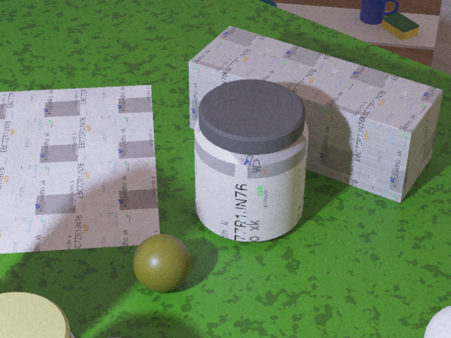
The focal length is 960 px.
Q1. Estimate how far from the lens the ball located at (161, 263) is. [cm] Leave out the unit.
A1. 64

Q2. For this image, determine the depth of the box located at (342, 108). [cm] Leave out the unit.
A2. 72

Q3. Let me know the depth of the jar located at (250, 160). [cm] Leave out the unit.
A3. 65

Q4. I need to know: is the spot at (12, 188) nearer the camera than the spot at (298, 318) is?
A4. no

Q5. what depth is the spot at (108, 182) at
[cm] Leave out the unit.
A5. 76

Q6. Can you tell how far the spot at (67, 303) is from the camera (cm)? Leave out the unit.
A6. 65

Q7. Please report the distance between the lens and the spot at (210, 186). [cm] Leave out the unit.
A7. 68

